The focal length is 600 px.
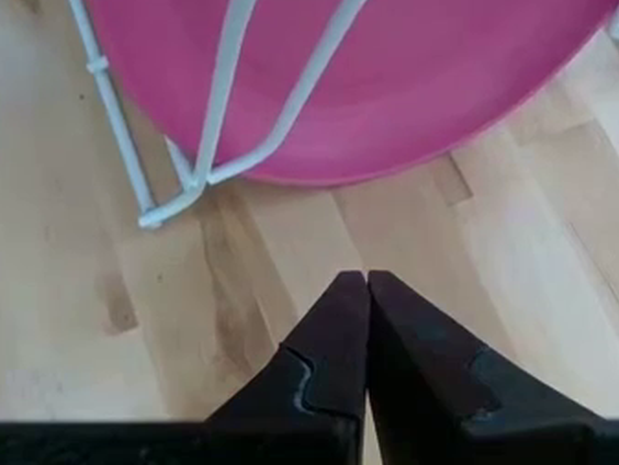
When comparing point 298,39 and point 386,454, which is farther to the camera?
point 298,39

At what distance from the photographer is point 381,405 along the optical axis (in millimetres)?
90

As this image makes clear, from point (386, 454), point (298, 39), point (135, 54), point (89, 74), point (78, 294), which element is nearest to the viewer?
point (386, 454)

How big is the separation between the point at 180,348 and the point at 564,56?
185 mm

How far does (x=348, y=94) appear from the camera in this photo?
8.85 inches

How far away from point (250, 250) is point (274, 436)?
0.20 meters

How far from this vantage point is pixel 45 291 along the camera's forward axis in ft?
0.74

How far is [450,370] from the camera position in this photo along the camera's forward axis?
69mm

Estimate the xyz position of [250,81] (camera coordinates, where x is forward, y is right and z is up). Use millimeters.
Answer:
(204, -20, 52)

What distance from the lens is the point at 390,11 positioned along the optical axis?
199 mm

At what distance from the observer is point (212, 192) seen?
0.799 feet

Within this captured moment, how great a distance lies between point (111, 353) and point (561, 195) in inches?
7.68

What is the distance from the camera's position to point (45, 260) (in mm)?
230

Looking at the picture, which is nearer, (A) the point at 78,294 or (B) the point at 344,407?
(B) the point at 344,407

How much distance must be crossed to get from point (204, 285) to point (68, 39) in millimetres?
124

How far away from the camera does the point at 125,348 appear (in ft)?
0.73

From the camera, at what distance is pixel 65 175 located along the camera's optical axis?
0.787ft

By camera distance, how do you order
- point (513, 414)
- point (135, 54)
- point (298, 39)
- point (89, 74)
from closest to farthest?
point (513, 414) < point (135, 54) < point (298, 39) < point (89, 74)

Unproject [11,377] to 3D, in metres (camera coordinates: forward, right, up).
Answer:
(0.217, -0.105, -0.051)

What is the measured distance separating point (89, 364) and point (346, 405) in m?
0.18

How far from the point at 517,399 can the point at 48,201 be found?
8.46 inches

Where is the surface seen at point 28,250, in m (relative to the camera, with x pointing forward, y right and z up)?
(0.230, -0.107, -0.007)

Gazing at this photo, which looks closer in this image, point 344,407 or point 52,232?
point 344,407
